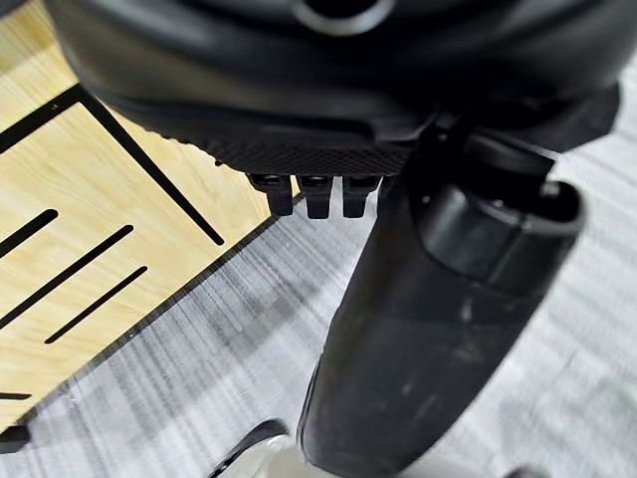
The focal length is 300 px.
<question>Is pixel x=450, y=394 out past 0.043 m from the camera? Answer yes or no.</question>
<answer>Yes.</answer>
<question>Find the distance between pixel x=271, y=183 and the camera. Give it in meters.</question>
<answer>Approx. 0.132 m.</answer>
<question>Along the viewing direction, how far away is pixel x=466, y=394, in meters?</question>
<answer>Approx. 0.069 m.</answer>
<question>Tell me the distance between pixel x=450, y=394 and pixel x=466, y=394. Give it in meters.</question>
<answer>Approx. 0.003 m.</answer>
